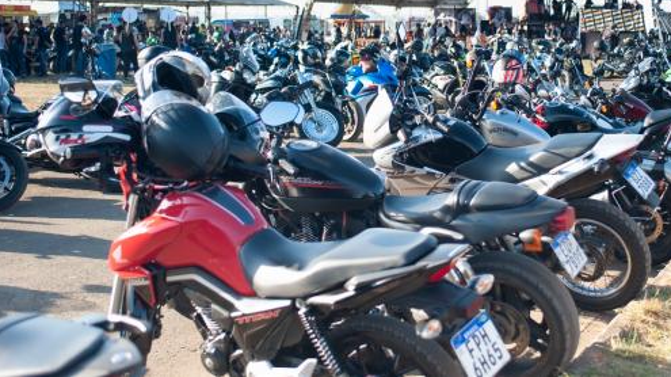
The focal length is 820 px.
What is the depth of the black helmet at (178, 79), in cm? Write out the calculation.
Endpoints: (134, 76), (212, 81)
True span ~ 32.1 cm
Span in the image = sqrt((212 - 134)**2 + (81 - 76)**2) = 78 px
Depth = focal length * true span / span in the image = 820 * 32.1 / 78 = 337.5 cm
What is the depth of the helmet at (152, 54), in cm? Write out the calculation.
Endpoints: (138, 68), (171, 49)
True span ~ 24.0 cm
Span in the image = sqrt((171 - 138)**2 + (68 - 49)**2) = 38 px
Depth = focal length * true span / span in the image = 820 * 24.0 / 38 = 517.9 cm
